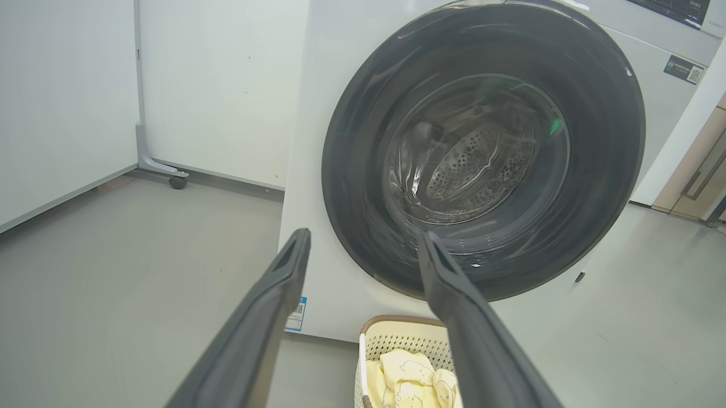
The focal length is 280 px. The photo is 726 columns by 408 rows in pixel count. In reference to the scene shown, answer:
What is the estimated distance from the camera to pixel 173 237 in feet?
2.666

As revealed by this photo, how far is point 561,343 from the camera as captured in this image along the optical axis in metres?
0.791

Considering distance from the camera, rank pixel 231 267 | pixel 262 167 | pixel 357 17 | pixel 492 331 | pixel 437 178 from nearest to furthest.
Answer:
1. pixel 492 331
2. pixel 357 17
3. pixel 437 178
4. pixel 231 267
5. pixel 262 167

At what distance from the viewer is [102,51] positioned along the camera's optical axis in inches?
30.45

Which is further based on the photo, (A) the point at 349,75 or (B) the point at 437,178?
(B) the point at 437,178

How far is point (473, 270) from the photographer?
49.2cm

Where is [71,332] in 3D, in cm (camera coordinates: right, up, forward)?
(-54.8, -25.7, 50.1)

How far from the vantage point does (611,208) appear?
424 mm

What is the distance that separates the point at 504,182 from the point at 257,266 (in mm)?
649

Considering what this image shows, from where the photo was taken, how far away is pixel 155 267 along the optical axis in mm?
693

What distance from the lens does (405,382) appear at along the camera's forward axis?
483 millimetres

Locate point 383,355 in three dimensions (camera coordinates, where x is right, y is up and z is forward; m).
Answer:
(0.043, -0.307, 0.538)

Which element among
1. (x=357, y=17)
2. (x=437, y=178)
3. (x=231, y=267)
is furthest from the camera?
(x=231, y=267)

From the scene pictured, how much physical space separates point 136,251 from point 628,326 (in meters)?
1.577

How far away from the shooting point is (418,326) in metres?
0.571

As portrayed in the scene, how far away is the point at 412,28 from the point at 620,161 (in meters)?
0.359

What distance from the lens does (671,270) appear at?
4.733 feet

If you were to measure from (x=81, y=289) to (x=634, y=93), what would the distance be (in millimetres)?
1054

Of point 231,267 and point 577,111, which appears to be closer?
point 577,111

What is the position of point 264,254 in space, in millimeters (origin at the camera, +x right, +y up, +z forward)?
(-286, -170, 832)

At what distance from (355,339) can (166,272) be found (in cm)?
49.9

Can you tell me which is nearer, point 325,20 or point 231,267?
point 325,20

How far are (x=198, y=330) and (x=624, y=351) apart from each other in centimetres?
119.1
